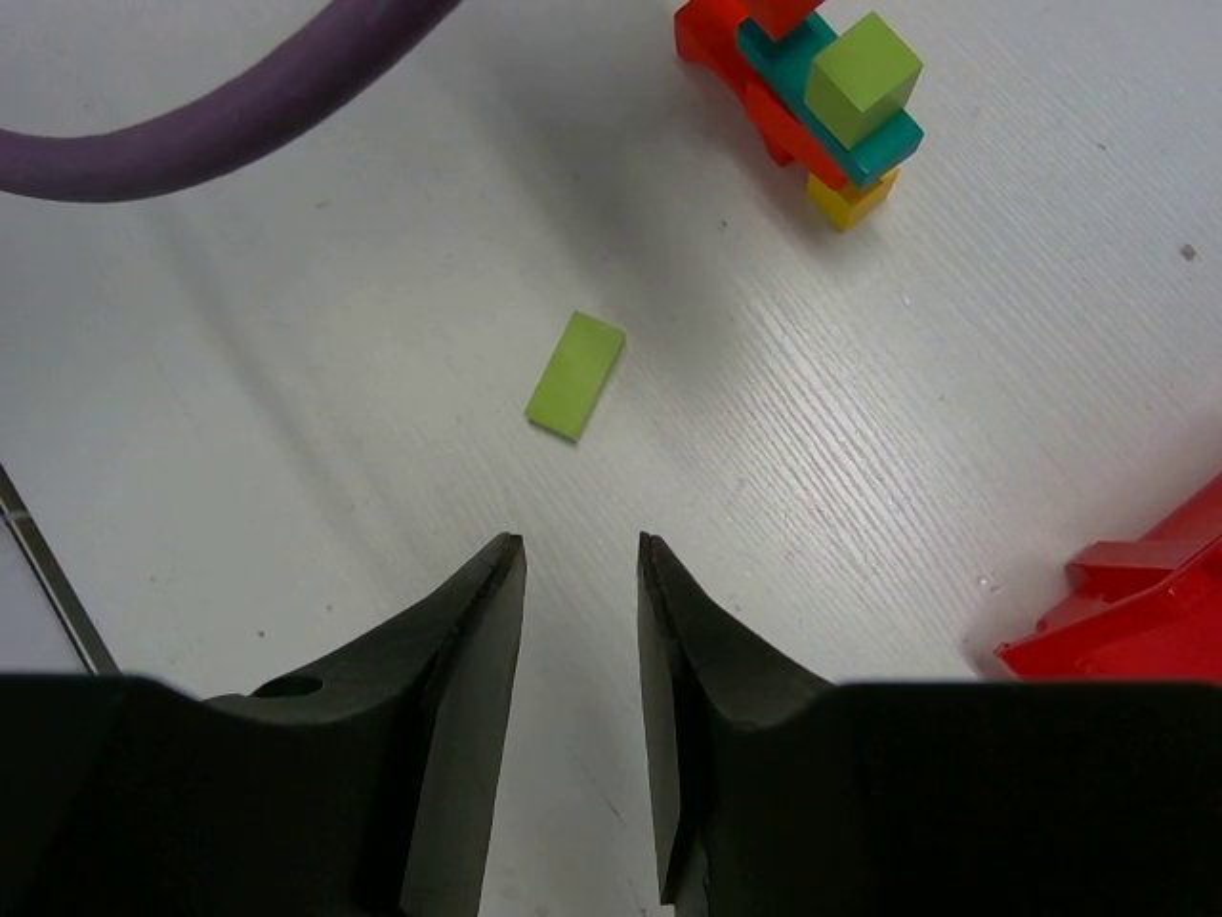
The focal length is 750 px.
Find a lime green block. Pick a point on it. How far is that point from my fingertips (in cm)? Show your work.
Where the fingertips would meet: at (579, 553), depth ≈ 14.9 cm
Lime green block: at (587, 352), depth ≈ 31.8 cm
Forward = object depth - fingertip depth = 31.8 - 14.9 = 16.9 cm
Right of the fingertips ≈ -0.4 cm
Down from the fingertips ≈ -6.6 cm
Distance = √(forward² + right² + down²) = √(16.9² + (-0.4)² + (-6.6)²) = 18.1 cm
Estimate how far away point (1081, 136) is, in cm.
30.9
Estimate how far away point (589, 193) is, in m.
0.335
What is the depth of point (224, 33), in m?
0.369
